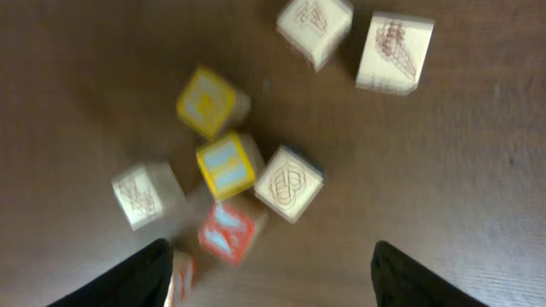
the cream cube at [401, 32] horizontal side vs hand: Right
remaining stroke from fingertips to the pale cream block at [288, 183]: 6.9 cm
the pale cream block at [288, 183] L/R of the gripper: Right
Image-frame vertical shift to point the jaws at the cream cube at [401, 32]: Up
the cream cube at [401, 32] range from camera: 14.3 cm
